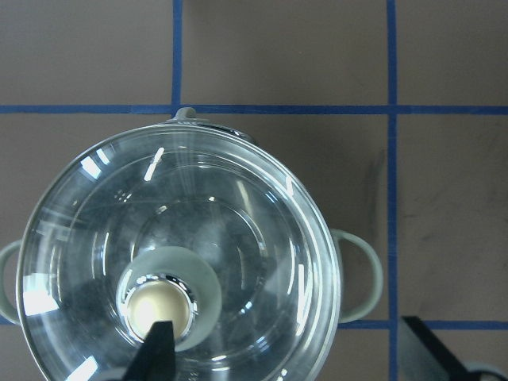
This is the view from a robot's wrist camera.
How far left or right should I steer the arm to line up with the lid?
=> Left by 80 mm
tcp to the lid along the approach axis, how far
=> 154 mm
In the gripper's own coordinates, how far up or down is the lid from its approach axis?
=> Up by 18 mm
